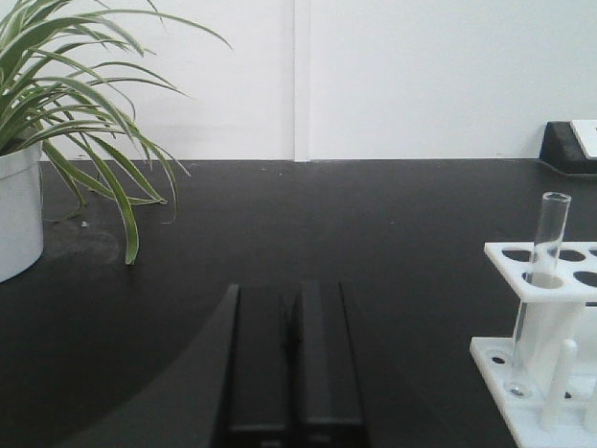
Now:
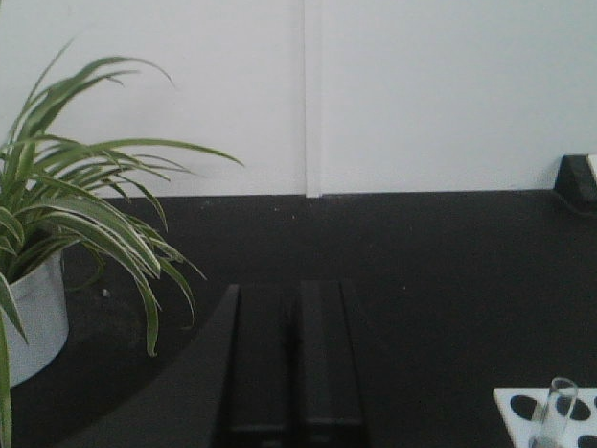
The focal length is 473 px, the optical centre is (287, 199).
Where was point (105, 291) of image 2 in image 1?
[85, 222]
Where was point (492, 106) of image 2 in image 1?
[476, 69]
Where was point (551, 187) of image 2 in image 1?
[536, 156]
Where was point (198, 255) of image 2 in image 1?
[183, 199]
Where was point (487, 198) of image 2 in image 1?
[474, 163]
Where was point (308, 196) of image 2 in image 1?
[296, 161]
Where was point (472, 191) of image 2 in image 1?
[459, 159]
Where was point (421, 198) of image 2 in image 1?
[408, 163]
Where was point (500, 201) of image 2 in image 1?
[487, 166]
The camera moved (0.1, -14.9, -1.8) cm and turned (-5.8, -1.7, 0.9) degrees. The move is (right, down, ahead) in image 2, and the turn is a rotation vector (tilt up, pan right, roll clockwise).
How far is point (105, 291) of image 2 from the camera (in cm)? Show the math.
Match in image 1: (85, 222)
Lens distortion: small
Corrected for the turn = (85, 222) rotated by (5.8, 1.7, -0.9) degrees = (101, 177)
Shift in y = 177 − 291 = -114 px
Pixels from centre = 177 − 199 = -22 px
Depth = (focal length × move down − pixels from centre × move ahead) / shift = (473 × (-14.9) − (-22) × (-1.8)) / (-114) = (-7047.7 − 39.6) / (-114) = -7087.3 / (-114) = 62.2 cm
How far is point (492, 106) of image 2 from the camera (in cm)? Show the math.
Match in image 1: (476, 69)
Lens distortion: small
Corrected for the turn = (476, 69) rotated by (5.8, 1.7, -0.9) degrees = (497, 11)
Shift in y = 11 − 106 = -95 px
Pixels from centre = 11 − 199 = -188 px
Depth = (focal length × move down − pixels from centre × move ahead) / shift = (473 × (-14.9) − (-188) × (-1.8)) / (-95) = (-7047.7 − 338.4) / (-95) = -7386.1 / (-95) = 77.7 cm
